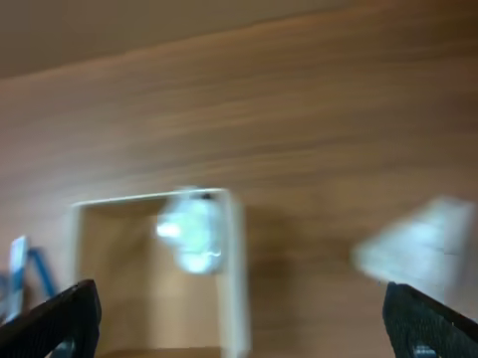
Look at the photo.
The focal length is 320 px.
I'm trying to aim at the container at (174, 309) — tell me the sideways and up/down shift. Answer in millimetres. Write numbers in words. One hundred three millimetres to the left, then two hundred sixty-nine millimetres down.
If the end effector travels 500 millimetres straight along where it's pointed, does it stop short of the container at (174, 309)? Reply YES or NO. NO.
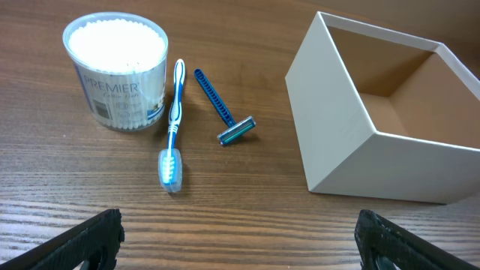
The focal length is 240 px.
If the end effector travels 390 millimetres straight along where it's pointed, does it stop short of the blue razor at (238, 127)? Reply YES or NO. NO.
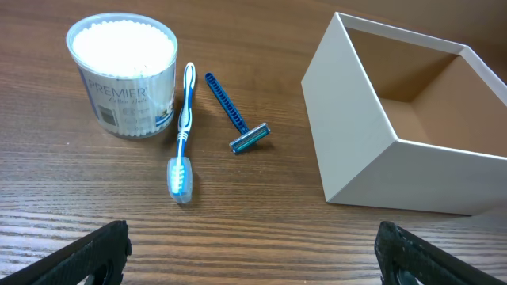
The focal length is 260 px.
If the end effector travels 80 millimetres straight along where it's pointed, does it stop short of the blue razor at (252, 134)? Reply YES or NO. YES.
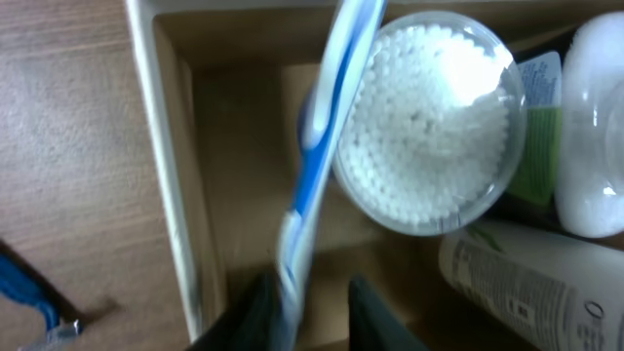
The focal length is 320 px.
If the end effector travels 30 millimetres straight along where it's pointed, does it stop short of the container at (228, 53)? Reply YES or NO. YES.
